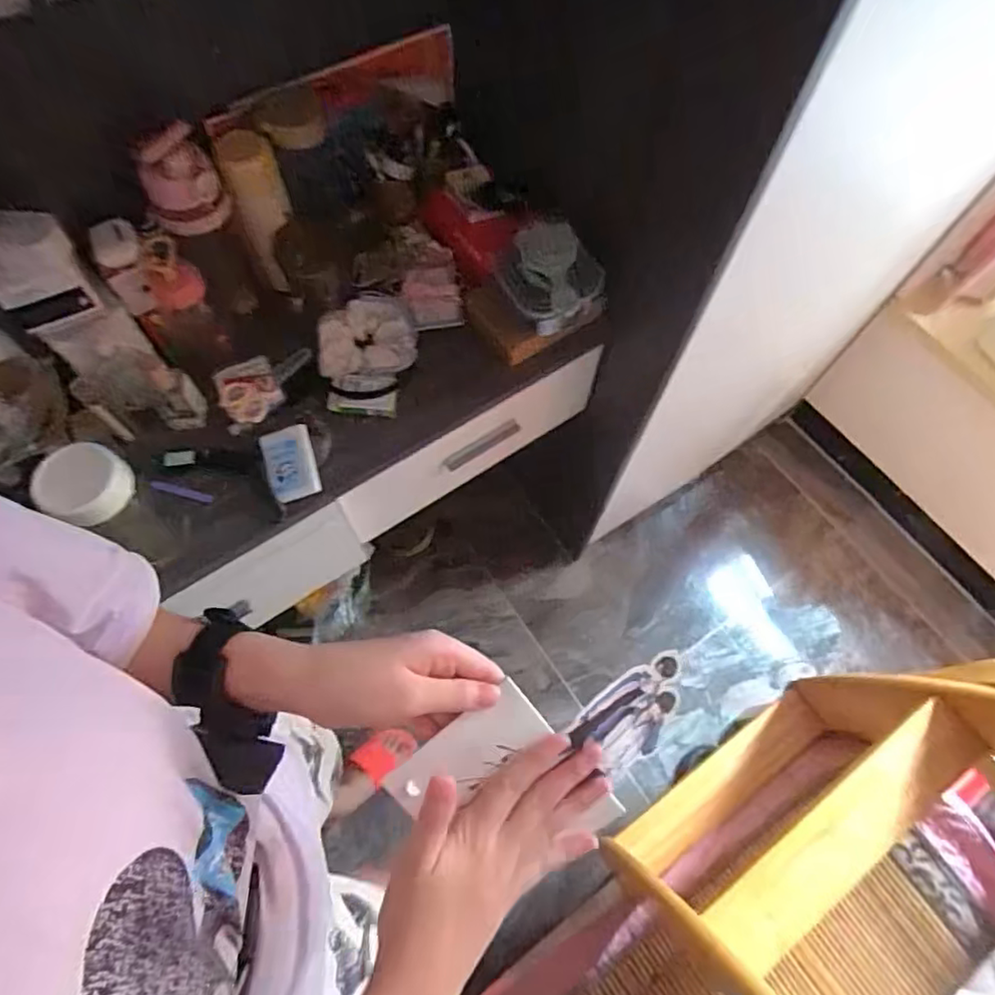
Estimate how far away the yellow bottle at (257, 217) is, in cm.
66.3
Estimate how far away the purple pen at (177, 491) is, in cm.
67.8
